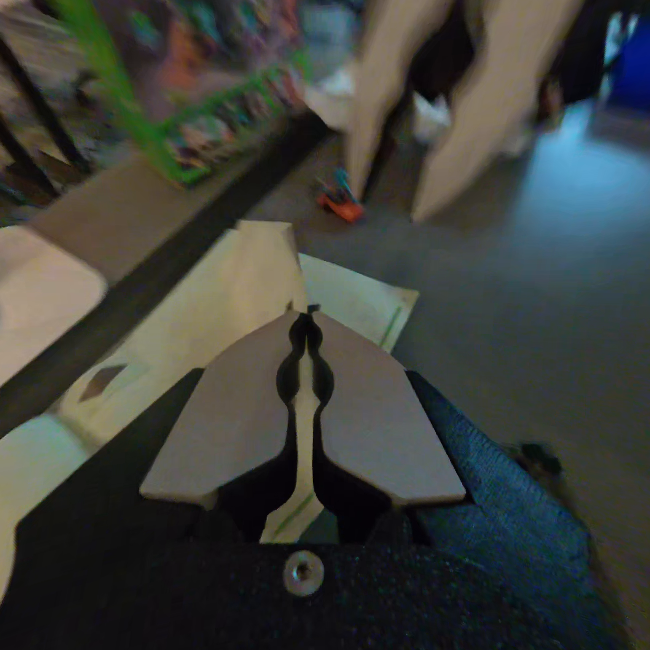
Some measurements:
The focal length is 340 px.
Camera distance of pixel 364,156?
0.15 meters
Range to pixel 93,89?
2.03 meters
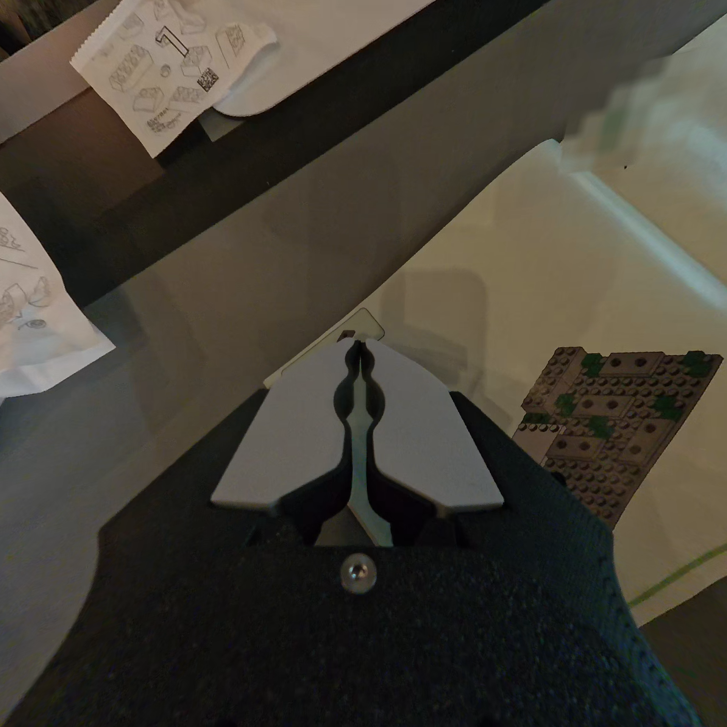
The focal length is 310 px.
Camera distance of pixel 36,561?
0.15 meters
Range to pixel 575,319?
0.13 meters
